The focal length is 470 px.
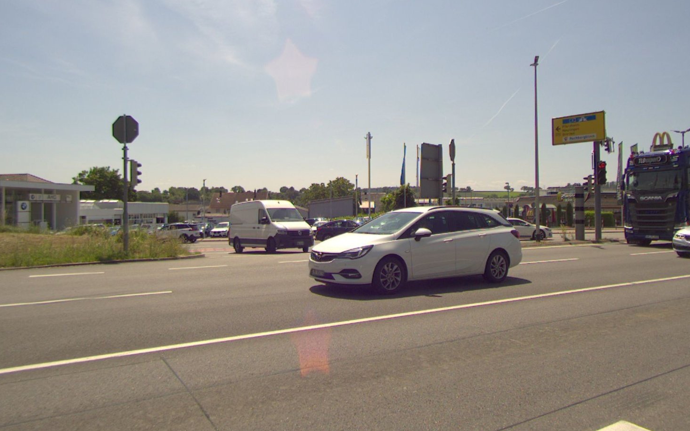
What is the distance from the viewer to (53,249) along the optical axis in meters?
13.3

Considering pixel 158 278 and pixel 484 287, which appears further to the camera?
pixel 158 278

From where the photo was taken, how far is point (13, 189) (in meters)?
59.1

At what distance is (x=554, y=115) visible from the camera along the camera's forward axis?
2514 cm

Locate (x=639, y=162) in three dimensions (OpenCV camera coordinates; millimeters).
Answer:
(12468, -2156, 20428)

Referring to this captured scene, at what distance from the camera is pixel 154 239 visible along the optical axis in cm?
1821

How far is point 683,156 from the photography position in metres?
19.5

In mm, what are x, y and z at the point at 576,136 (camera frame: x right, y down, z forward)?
(11810, -3908, 24430)

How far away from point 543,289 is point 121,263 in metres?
10.0

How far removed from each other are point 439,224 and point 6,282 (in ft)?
27.0

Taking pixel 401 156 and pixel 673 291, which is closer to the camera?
pixel 673 291

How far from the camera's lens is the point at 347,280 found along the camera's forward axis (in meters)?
8.89

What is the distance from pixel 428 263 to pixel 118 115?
12.3 meters

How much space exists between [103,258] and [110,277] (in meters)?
4.77

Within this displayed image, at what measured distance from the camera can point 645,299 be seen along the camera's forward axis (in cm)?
732

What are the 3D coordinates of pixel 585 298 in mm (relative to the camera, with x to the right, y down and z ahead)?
(3559, 1174, 7192)

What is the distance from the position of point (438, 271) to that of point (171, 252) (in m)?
10.9

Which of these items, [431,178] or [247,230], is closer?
[247,230]

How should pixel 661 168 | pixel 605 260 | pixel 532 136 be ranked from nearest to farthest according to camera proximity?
pixel 605 260 → pixel 661 168 → pixel 532 136

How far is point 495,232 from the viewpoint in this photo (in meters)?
9.47

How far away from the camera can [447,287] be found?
8.20m

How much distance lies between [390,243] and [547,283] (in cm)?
303

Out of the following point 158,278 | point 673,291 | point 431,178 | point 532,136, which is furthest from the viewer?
point 431,178
